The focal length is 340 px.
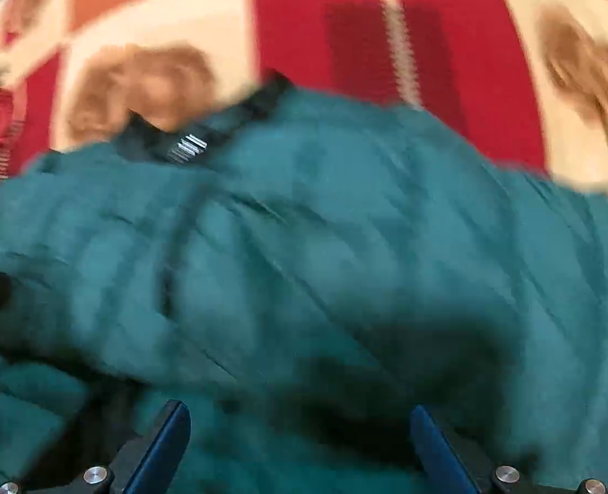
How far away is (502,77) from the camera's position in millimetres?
255

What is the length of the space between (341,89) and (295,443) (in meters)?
0.277

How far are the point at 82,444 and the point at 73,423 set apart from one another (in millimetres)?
13

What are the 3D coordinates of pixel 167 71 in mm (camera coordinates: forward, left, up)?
(296, 135, 188)

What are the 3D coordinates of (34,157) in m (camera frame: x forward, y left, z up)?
(0.333, 0.349, 0.141)

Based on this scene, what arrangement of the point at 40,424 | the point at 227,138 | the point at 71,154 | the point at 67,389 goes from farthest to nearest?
the point at 71,154 > the point at 227,138 > the point at 67,389 > the point at 40,424

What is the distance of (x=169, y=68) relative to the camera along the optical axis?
296 millimetres

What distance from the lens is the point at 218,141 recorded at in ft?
0.826

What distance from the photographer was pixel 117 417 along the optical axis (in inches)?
5.00

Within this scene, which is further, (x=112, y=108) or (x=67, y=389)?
(x=112, y=108)

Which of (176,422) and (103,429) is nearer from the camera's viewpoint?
(176,422)

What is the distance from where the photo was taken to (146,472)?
0.208 feet

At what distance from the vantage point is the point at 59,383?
141 millimetres

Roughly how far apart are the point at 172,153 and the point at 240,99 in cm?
7.8

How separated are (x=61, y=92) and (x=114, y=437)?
42.1 centimetres

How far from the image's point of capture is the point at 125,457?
0.217 feet

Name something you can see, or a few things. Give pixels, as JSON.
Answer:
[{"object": "jacket", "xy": [347, 267]}]

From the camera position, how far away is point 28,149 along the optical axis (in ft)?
1.102
